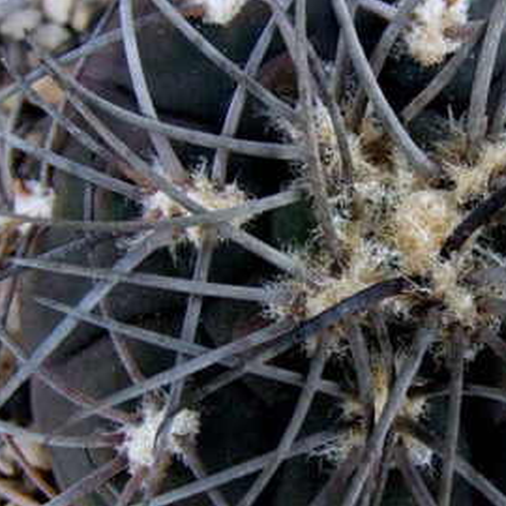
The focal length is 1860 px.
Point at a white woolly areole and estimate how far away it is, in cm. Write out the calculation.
Position in the image: (199, 195)
Edges: (143, 212), (244, 193)
Span in pixels = sqrt((244 - 143)^2 + (212 - 193)^2) = 103 px
Real span ≈ 1.2 cm
Depth = focal length * real span / span in pixels = 1860 * 1.2 / 103 = 21.7 cm
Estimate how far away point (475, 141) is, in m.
0.221
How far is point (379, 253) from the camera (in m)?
0.220
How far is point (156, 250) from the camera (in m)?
0.230
